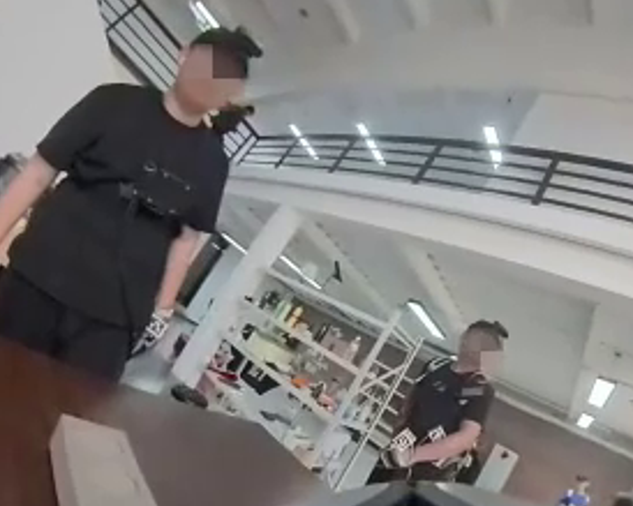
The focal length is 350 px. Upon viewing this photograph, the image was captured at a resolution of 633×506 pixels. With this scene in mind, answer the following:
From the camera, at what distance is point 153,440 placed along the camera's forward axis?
70.8 centimetres

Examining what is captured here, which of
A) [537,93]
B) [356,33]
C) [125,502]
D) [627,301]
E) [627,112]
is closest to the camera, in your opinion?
[125,502]

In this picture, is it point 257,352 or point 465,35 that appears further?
point 465,35

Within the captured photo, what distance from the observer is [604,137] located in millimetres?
2491

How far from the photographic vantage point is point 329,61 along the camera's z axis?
6.221 meters

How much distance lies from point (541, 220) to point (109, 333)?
2.436 m

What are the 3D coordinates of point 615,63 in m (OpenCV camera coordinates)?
(3.058, -2.246, 2.755)

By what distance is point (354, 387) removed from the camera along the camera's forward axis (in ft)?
7.816

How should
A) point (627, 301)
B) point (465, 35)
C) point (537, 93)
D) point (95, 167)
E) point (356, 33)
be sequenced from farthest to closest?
point (356, 33) → point (465, 35) → point (537, 93) → point (627, 301) → point (95, 167)

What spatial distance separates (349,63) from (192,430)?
20.485 ft

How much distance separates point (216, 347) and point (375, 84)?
172.60 inches

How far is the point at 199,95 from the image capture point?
984 millimetres

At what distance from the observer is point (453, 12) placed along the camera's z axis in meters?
4.412

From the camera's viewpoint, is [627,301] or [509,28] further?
[509,28]

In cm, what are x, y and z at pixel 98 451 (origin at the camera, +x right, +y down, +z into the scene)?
(-34.5, 28.1, 45.8)

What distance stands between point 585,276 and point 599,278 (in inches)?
3.50

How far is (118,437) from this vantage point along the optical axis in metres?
0.528

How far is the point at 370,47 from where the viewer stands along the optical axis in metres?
5.627

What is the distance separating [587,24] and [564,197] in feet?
9.381

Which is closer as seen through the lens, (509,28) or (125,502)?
(125,502)

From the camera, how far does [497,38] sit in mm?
3986

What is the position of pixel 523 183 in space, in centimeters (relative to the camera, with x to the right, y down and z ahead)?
(172.3, -64.9, 264.5)

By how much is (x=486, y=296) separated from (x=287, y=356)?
89.02 inches
